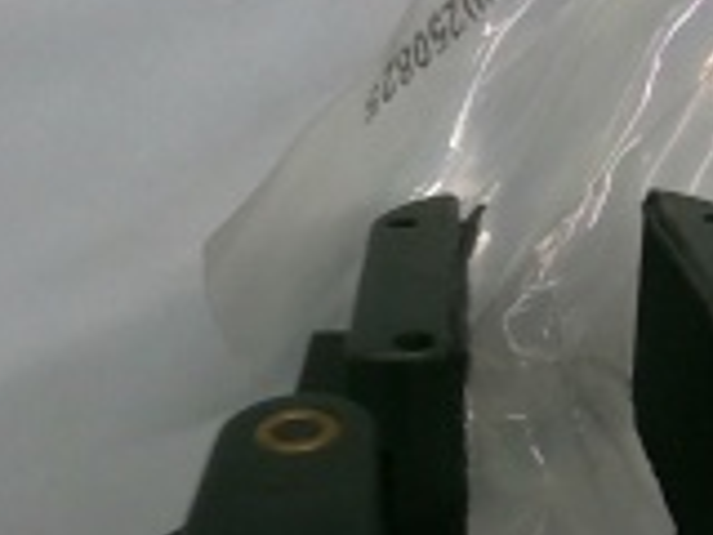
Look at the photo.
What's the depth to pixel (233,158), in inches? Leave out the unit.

4.5

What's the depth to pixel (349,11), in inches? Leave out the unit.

4.7

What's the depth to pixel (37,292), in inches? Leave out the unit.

4.2

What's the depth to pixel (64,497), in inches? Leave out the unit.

4.0

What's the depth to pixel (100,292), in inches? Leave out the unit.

4.3

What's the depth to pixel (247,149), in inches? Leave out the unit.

4.5

